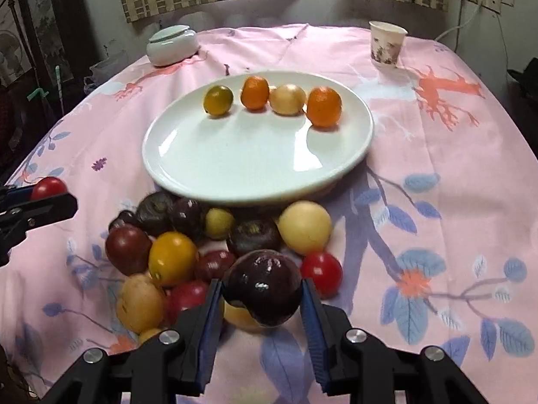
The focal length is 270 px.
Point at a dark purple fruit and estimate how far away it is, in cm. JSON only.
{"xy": [263, 287], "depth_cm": 10.1}
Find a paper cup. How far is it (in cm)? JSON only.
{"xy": [386, 43], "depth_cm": 36.3}
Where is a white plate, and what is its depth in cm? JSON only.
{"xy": [224, 171], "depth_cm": 26.2}
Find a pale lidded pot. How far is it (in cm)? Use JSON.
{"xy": [172, 45], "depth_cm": 51.1}
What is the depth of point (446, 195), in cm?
21.0
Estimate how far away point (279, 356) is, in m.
0.156
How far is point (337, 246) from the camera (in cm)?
20.2
